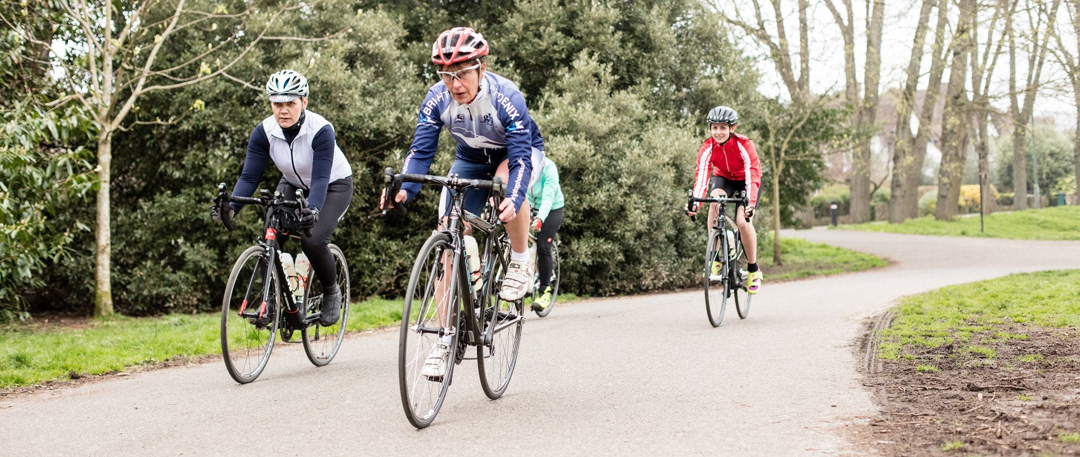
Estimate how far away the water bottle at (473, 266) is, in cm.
509.8
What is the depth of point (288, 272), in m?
6.52
